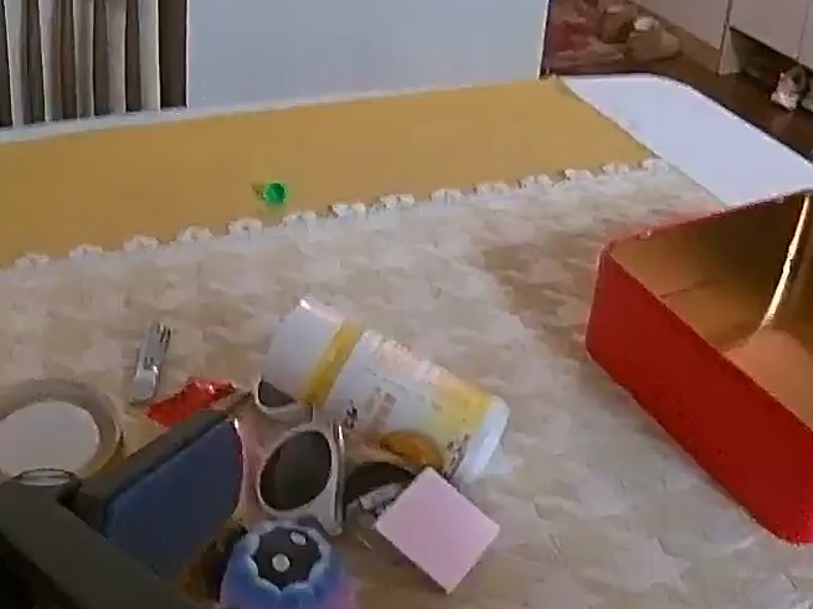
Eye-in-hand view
For an arm entering from the left edge of the camera's view, which of the pink notepad or the purple toy is first in line?
the purple toy
If the red tin box at [754, 324] were slid straight up to the top edge of the photo, would it still be in the left half?
no
In this frame rotated by 180 degrees, is the purple toy to the left or right of the pink notepad?
right
